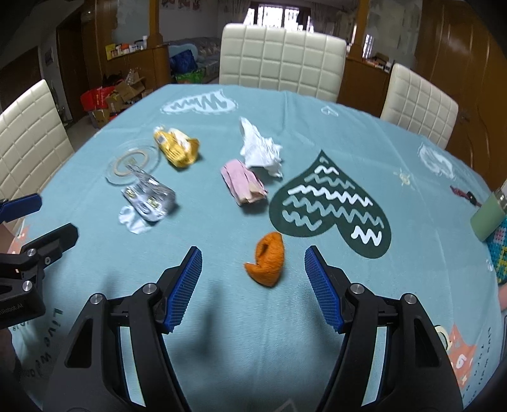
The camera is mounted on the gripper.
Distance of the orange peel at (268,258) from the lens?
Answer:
13.4 centimeters
